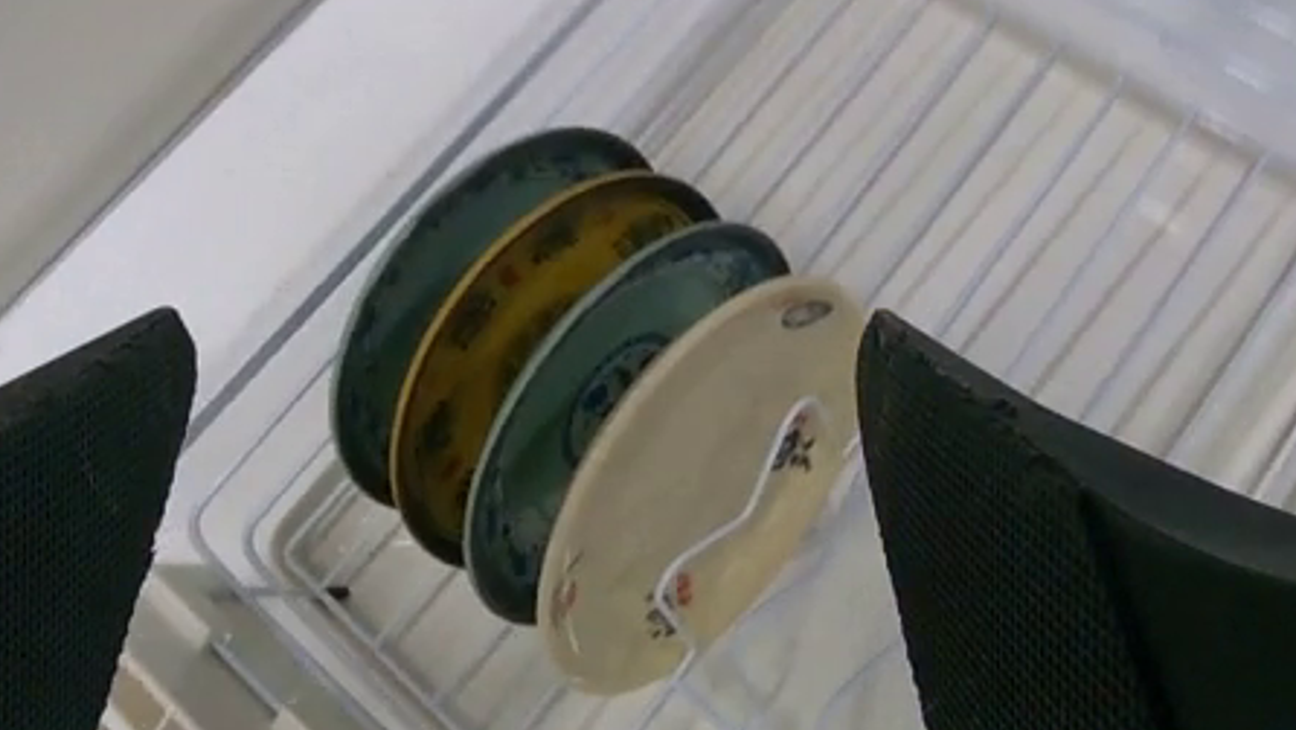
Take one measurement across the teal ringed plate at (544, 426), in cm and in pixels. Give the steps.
Actual size ≈ 13.3 cm
Opposite edges: (470, 574), (728, 222)
Apparent size = √((728 - 470)² + (574 - 222)²) = 436 px
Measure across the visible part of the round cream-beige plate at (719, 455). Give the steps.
Actual size ≈ 14.8 cm
Opposite edges: (559, 663), (850, 300)
Apparent size = √((850 - 559)² + (663 - 300)²) = 465 px
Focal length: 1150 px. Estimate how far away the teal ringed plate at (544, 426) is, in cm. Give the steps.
Distance = focal length · actual size / apparent size = 1150 · 13.3 / 436 = 35.1 cm
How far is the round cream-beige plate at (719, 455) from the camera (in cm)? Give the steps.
Distance = focal length · actual size / apparent size = 1150 · 14.8 / 465 = 36.6 cm
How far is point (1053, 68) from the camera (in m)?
0.51
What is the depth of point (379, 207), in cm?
54.6
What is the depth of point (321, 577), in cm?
45.7
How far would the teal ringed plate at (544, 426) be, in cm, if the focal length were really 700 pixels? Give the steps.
Distance = focal length · actual size / apparent size = 700 · 13.3 / 436 = 21.4 cm
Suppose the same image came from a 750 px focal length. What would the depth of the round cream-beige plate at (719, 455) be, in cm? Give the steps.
Distance = focal length · actual size / apparent size = 750 · 14.8 / 465 = 23.9 cm
